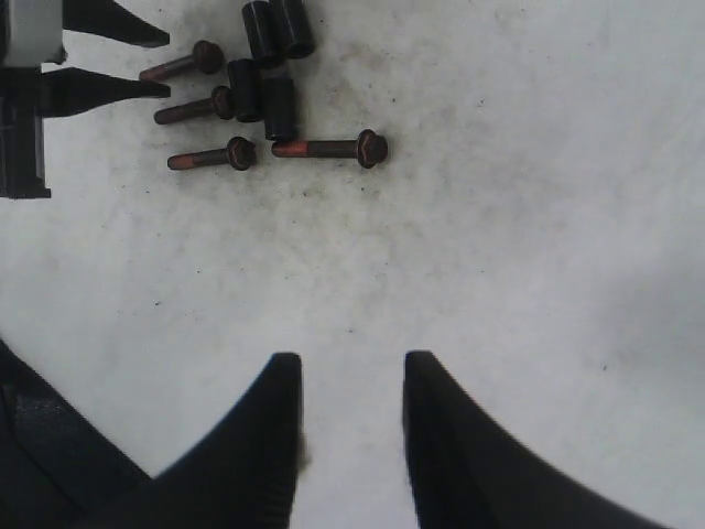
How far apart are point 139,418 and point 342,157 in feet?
0.840

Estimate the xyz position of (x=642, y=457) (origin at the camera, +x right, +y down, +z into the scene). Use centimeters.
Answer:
(12.4, 9.4, 23.4)

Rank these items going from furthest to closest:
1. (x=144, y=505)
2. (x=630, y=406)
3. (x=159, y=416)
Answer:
(x=159, y=416)
(x=630, y=406)
(x=144, y=505)

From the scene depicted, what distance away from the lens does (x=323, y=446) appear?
1.045 ft

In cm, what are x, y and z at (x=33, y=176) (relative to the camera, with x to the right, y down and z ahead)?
(-16.7, -3.3, 28.3)

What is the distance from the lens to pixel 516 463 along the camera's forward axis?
0.074 meters

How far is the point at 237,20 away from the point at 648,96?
9.32 inches

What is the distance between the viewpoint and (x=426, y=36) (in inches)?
10.84

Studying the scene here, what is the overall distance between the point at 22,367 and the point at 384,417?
352 mm

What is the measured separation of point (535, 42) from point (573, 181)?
0.066 m

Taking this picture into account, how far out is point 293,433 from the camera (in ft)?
0.334

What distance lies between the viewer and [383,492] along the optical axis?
0.299 metres

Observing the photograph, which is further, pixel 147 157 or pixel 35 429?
pixel 35 429

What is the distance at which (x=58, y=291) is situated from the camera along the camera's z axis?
1.457 feet

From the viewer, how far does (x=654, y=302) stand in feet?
0.752

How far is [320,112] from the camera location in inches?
12.20

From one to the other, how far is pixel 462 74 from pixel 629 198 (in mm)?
97

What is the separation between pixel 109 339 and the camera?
16.29 inches

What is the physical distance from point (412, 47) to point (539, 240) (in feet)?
0.386

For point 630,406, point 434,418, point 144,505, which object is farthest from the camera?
point 630,406

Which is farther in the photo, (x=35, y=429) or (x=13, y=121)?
(x=35, y=429)

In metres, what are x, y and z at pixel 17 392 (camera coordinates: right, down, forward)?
(-0.290, 0.132, 0.466)

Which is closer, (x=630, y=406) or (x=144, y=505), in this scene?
(x=144, y=505)
